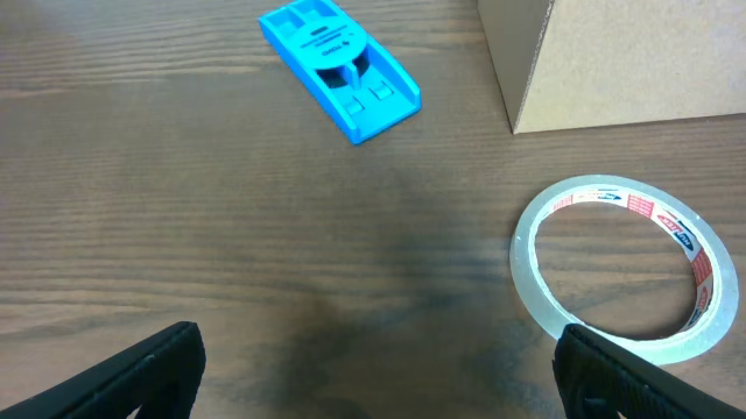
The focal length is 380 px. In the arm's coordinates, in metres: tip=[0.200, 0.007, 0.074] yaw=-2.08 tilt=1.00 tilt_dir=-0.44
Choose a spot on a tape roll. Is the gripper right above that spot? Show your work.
Tape roll: at (597, 187)
Spot straight below the gripper: (392, 383)
Offset right in the picture ≈ 0.109 m
Offset up in the picture ≈ 0.090 m
Picture right, in the arm's axes = (cos(yaw), sin(yaw)) = (cos(-2.08), sin(-2.08)) = (-0.487, -0.873)
Picture up, in the arm's axes = (-sin(yaw), cos(yaw)) = (0.873, -0.487)
Move = offset right × picture right + offset up × picture up = 0.109 × (-0.487, -0.873) + 0.090 × (0.873, -0.487) = (0.025, -0.139) m
Target = tip + move = (0.200, 0.007) + (0.025, -0.139) = (0.225, -0.132) m
Distance to move = √(0.025² + (-0.139)²) = 0.141 m
Lined up (within 0.02 m)? 0.141 ≥ 0.02, so no
